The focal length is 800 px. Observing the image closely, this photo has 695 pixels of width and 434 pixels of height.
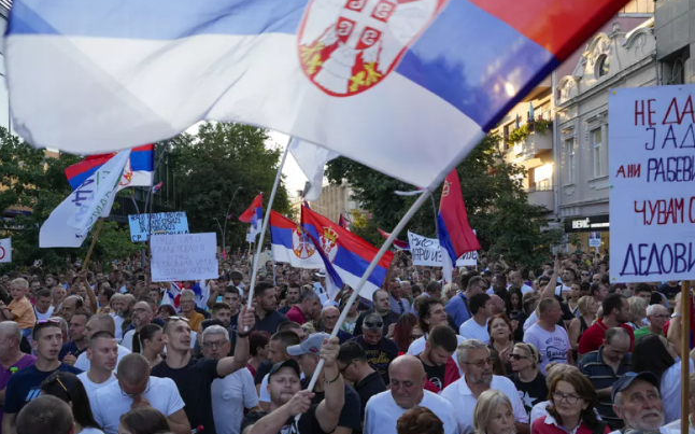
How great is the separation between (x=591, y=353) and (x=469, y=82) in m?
4.01

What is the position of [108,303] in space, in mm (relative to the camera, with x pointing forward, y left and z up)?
(14765, 4387, -1576)

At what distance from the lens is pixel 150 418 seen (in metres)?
4.37

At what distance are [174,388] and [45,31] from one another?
286cm

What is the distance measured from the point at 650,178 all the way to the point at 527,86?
1097 millimetres

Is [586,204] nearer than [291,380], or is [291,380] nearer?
[291,380]

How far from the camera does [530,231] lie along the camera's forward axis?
86.2ft

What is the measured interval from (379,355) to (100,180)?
6.46m

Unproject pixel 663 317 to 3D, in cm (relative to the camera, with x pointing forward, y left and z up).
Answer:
(872, -346, -110)

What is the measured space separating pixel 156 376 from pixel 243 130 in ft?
211

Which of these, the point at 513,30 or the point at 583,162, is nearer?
the point at 513,30

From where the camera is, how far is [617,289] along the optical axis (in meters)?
12.8

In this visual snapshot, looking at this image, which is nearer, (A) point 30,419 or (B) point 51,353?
(A) point 30,419

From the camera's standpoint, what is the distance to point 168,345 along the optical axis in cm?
620

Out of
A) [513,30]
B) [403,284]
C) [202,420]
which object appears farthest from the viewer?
[403,284]

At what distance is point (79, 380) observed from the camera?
513 cm

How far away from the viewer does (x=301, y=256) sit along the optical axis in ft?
45.7

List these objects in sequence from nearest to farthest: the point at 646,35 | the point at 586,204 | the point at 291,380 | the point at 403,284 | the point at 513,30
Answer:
the point at 513,30
the point at 291,380
the point at 403,284
the point at 646,35
the point at 586,204

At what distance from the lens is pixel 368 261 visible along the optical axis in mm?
10330

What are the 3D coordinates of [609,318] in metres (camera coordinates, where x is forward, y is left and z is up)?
(8.12, -2.67, -1.03)

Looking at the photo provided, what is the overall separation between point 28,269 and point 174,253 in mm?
12758

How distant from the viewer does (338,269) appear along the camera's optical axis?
34.1 ft

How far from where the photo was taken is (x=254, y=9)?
3.96 metres
